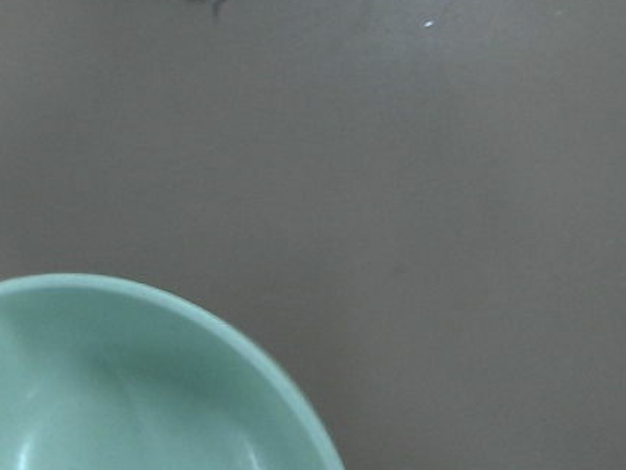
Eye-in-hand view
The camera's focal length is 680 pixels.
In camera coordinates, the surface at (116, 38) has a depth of 343 mm.
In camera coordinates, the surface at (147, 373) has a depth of 209 mm.
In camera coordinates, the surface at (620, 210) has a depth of 319 mm.
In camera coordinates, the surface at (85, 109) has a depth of 343 mm.
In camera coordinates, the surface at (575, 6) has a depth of 324 mm.
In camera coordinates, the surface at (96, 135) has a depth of 342 mm.
